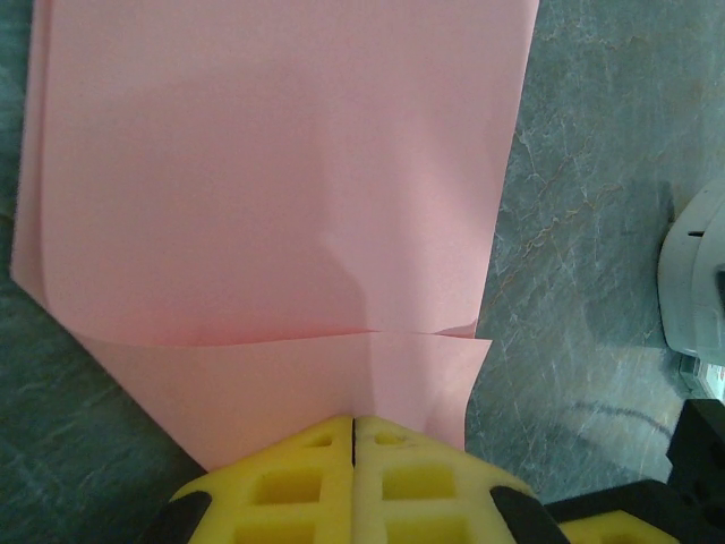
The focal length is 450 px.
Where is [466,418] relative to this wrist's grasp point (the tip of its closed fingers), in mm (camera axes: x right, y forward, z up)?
(29, 31, -6)

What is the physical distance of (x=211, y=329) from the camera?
71 millimetres

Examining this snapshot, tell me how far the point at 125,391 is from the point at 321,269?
38 mm

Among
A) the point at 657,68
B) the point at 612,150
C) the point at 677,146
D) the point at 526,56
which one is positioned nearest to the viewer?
the point at 526,56

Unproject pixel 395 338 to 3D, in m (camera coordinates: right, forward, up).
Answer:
(0.009, 0.100, -0.015)

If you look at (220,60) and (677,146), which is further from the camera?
(677,146)

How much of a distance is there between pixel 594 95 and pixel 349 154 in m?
0.12

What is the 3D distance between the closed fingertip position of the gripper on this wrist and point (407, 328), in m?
0.03

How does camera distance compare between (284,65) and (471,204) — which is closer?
(284,65)

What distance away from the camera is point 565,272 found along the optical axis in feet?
0.52

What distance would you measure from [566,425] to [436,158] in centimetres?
12.6

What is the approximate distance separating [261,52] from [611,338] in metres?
0.19

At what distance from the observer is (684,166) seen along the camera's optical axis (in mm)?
252

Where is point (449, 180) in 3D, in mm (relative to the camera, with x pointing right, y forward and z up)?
(23, 109, 23)

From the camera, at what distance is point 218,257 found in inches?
2.80

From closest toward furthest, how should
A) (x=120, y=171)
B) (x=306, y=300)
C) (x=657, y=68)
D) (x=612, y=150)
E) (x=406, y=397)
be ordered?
1. (x=120, y=171)
2. (x=306, y=300)
3. (x=406, y=397)
4. (x=612, y=150)
5. (x=657, y=68)

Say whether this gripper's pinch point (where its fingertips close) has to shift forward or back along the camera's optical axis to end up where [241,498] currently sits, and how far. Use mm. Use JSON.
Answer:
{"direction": "back", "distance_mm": 31}

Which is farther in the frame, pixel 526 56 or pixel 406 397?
pixel 526 56

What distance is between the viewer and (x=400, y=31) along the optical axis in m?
0.09

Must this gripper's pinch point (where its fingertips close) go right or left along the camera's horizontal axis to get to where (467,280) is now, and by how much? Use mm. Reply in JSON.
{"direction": "right", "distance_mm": 28}

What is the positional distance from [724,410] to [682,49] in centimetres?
20.1

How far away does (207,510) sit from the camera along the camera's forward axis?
6.0cm

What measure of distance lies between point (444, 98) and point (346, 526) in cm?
9.2

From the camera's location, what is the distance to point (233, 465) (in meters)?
0.07

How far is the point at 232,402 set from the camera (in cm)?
7.5

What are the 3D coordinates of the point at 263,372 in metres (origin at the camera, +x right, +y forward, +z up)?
(-0.016, 0.078, -0.017)

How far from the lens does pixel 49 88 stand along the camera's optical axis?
0.178ft
